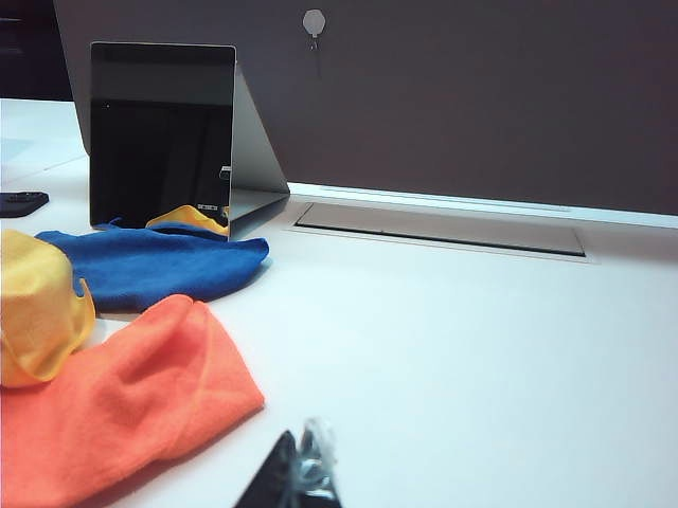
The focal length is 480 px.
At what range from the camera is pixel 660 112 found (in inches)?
23.94

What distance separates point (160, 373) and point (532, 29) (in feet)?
1.884

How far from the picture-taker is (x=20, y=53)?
1639 millimetres

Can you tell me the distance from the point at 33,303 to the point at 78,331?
0.052 metres

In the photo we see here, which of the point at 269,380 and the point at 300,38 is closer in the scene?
the point at 269,380

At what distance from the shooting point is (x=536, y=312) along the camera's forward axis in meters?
0.460

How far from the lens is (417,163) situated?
70.6 centimetres

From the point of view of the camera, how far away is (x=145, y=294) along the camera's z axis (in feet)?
1.441

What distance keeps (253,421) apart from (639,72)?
0.603 meters

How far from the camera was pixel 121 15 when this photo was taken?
709mm

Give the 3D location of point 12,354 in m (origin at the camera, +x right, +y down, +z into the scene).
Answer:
(-0.227, 0.069, 0.330)

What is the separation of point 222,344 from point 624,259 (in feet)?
1.555

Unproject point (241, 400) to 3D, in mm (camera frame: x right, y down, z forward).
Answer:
(-71, 100, 327)

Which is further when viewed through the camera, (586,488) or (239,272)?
(239,272)

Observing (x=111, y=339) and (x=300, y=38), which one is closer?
(x=111, y=339)

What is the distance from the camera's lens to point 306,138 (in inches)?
28.63

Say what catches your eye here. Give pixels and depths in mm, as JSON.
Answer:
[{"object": "orange cloth", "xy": [118, 402], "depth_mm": 297}, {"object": "blue cloth", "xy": [160, 266], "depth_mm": 519}, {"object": "rag", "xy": [37, 307], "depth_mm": 355}, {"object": "dark reflective panel", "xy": [160, 131], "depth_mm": 598}]

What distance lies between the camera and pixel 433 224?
66.4 centimetres
